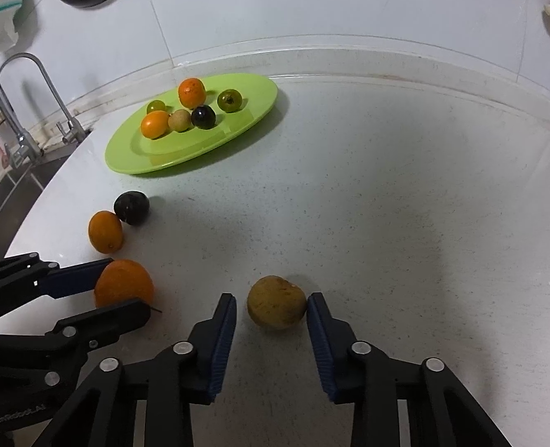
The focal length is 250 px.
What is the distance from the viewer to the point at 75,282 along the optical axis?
120 millimetres

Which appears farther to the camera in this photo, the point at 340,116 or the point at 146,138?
the point at 146,138

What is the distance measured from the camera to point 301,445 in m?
0.087

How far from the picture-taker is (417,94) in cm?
26.8

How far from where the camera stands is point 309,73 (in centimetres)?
32.5

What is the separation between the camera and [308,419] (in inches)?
3.74

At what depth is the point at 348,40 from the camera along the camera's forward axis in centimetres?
28.0

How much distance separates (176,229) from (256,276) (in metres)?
0.076

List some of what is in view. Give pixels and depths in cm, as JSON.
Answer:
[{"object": "dull yellow-brown fruit", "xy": [277, 302], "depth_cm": 11.1}]

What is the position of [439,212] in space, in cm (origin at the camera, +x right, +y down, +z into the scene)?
(11.7, -0.8, 15.5)

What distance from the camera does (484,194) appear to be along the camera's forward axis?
158 millimetres

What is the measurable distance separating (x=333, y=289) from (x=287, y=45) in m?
0.339

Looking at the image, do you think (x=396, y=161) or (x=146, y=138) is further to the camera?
(x=146, y=138)

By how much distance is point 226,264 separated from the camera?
0.513ft

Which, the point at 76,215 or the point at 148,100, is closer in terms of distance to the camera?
the point at 76,215

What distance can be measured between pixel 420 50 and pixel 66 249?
0.502 meters

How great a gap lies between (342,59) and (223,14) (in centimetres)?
18.6

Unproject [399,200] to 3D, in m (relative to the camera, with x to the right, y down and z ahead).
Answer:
(0.089, -0.017, 0.167)
